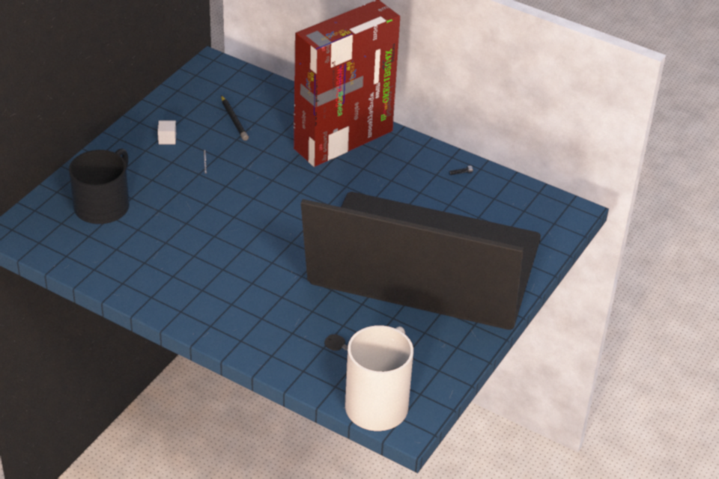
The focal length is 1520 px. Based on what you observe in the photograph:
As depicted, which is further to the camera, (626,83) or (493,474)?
(493,474)

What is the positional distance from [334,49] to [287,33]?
0.374 metres

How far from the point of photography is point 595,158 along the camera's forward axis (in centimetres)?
245.8

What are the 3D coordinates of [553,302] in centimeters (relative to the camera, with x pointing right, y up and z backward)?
(34.5, -11.3, -270.4)

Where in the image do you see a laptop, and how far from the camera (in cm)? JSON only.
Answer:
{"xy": [419, 257], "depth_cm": 210.9}

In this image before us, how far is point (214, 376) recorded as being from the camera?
301.2cm

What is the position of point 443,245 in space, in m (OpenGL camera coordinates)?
(0.115, -0.008, -2.068)

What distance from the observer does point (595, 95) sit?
7.821 feet

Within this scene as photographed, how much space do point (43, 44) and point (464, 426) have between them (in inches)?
45.80

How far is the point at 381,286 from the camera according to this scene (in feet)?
7.199

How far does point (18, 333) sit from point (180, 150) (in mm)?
407

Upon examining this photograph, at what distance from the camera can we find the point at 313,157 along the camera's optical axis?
2.433 meters

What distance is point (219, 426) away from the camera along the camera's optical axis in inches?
114.88

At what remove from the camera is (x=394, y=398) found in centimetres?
200.8

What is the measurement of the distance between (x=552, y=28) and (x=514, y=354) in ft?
2.390

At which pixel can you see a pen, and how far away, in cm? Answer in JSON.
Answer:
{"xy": [234, 119], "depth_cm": 251.2}

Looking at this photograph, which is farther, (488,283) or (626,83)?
(626,83)

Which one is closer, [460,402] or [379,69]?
[460,402]

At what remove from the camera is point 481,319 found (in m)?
2.190
